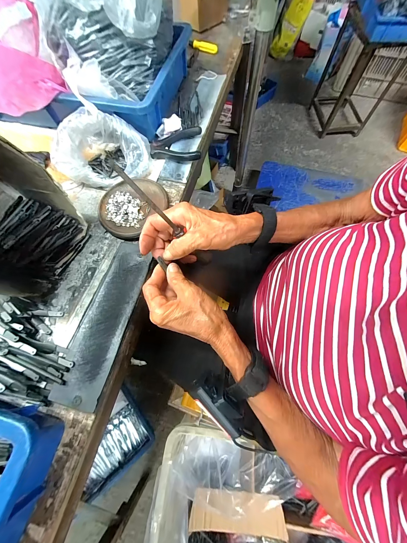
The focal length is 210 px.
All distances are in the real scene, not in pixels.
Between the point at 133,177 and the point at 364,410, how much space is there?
0.424m

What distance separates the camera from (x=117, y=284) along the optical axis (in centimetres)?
28.9

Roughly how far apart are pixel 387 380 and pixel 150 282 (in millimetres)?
232

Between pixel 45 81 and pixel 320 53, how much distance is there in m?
1.824

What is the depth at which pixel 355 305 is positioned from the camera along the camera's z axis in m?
0.197

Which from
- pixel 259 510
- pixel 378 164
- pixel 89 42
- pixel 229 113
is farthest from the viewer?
pixel 229 113

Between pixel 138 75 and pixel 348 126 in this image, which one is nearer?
pixel 138 75

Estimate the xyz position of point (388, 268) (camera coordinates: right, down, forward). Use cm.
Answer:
(16.7, -0.3, 18.6)

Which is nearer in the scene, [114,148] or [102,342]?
[102,342]

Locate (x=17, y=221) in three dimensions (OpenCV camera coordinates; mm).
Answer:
(-272, -74, 303)

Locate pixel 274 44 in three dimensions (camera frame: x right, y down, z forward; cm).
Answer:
(54.2, -174.2, 158.7)

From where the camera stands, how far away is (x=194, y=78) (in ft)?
1.603

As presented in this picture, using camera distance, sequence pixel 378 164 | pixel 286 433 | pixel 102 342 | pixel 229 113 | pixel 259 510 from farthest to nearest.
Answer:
pixel 229 113
pixel 378 164
pixel 259 510
pixel 102 342
pixel 286 433

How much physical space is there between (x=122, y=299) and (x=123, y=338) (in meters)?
0.050

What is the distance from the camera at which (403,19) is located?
30.65 inches

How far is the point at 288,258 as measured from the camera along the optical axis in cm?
30.3

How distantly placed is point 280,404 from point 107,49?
1.927 ft

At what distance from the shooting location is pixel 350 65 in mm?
1400

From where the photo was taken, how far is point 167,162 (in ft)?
1.242

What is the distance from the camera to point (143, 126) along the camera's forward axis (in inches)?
15.09

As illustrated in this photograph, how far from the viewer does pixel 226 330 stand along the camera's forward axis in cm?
21.9

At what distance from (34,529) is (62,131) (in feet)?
1.610

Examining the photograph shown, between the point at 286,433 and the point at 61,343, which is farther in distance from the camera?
the point at 61,343
